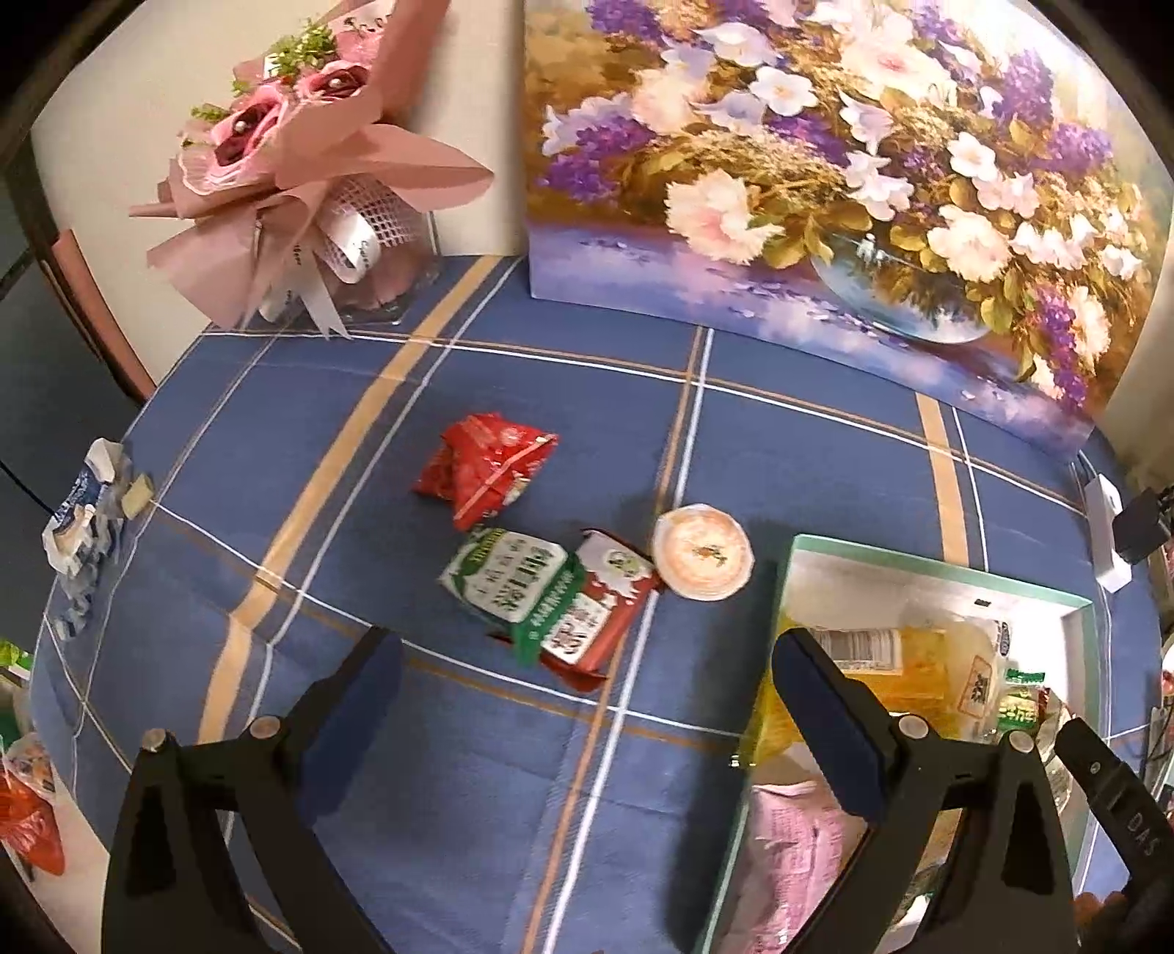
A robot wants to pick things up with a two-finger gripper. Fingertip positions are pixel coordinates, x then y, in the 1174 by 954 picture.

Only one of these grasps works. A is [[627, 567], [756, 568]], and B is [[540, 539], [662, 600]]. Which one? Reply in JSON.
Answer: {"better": "A", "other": "finger_hits_object"}

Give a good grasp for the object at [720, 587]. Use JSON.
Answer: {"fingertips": [[630, 542], [754, 599]]}

